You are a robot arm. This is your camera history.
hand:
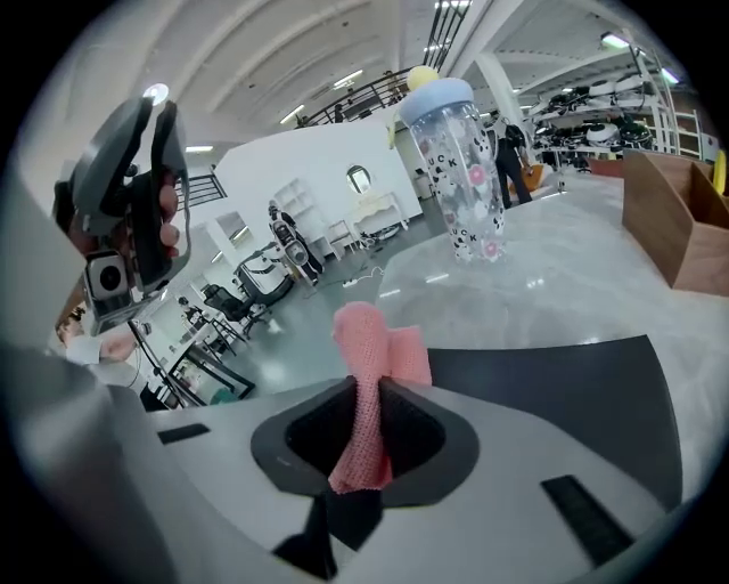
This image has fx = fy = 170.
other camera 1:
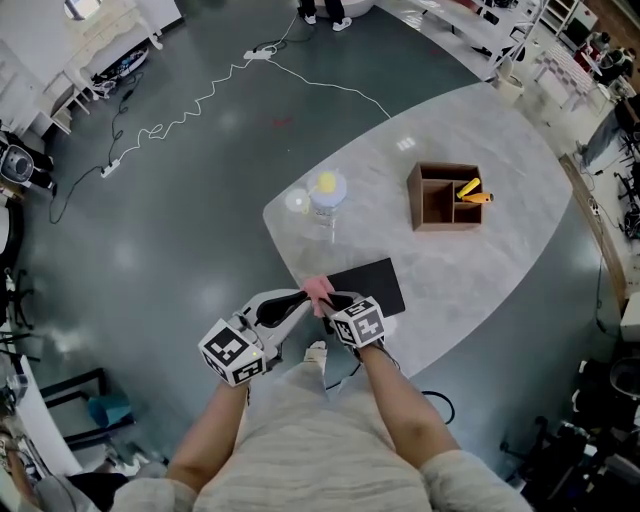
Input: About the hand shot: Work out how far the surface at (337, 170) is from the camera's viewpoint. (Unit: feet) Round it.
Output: 10 ft
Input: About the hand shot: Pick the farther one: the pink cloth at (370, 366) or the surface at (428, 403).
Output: the pink cloth at (370, 366)
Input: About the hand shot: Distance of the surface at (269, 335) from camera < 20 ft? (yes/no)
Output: yes
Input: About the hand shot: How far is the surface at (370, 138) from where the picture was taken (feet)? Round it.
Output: 9 ft
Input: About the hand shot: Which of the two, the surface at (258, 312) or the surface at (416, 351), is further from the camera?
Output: the surface at (258, 312)
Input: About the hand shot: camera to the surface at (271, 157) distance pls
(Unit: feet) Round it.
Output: 9 ft
